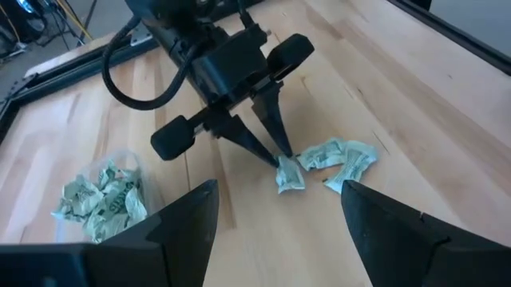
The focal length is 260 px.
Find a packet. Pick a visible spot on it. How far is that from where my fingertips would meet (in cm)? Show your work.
Where the fingertips would meet: at (281, 192), depth ≈ 11.0 cm
Packet: at (291, 177), depth ≈ 25.5 cm
Forward = object depth - fingertip depth = 25.5 - 11.0 = 14.5 cm
Right of the fingertips ≈ 2.2 cm
Down from the fingertips ≈ 1.1 cm
Total distance = √(forward² + right² + down²) = √(14.5² + 2.2² + 1.1²) = 14.7 cm
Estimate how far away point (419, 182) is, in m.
0.23
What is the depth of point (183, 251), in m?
0.07
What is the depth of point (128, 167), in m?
0.34
